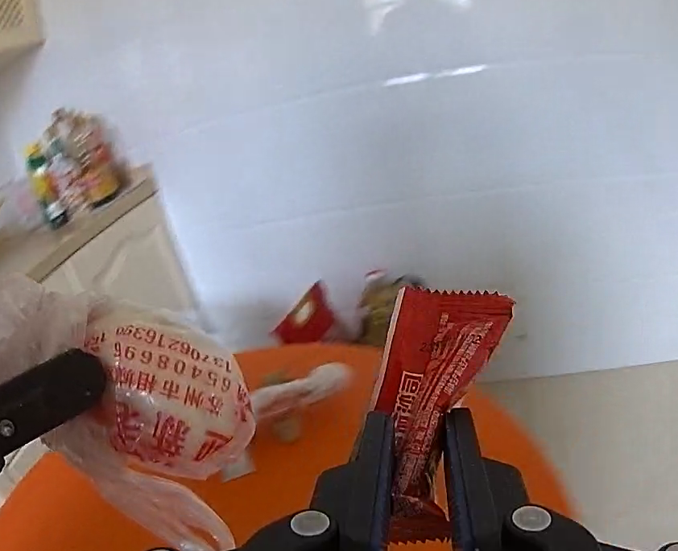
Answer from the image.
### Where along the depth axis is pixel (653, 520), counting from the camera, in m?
0.856 meters

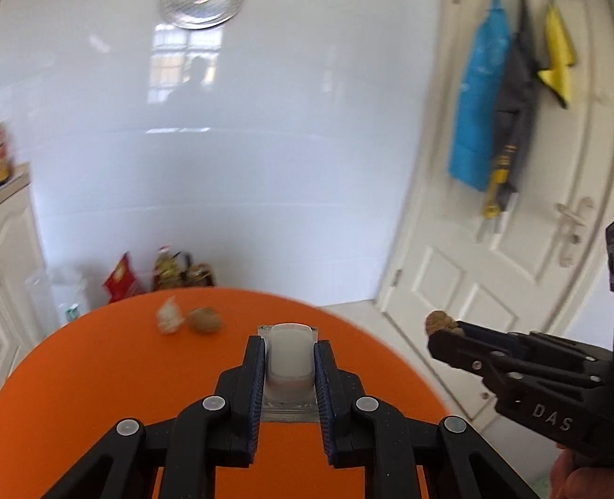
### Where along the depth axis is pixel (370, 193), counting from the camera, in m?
1.084 meters

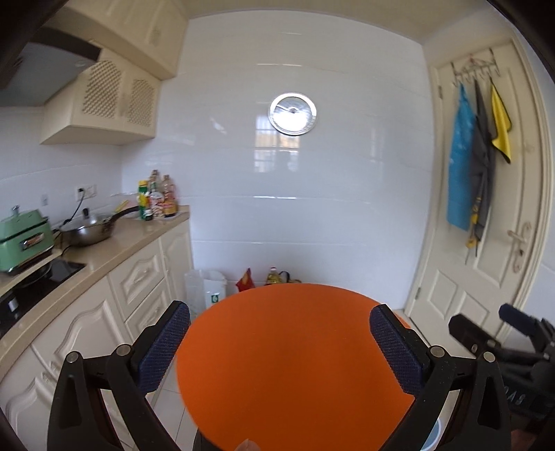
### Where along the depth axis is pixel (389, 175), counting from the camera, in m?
1.197 meters

